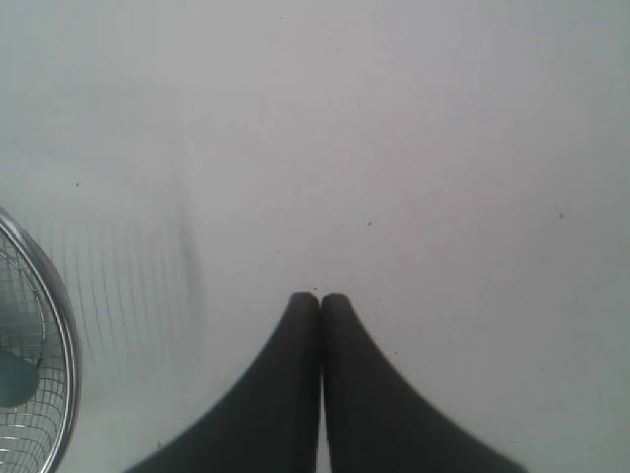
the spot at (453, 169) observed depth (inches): 10.6
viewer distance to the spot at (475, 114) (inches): 10.5
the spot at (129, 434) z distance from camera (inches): 11.3
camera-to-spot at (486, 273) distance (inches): 10.8
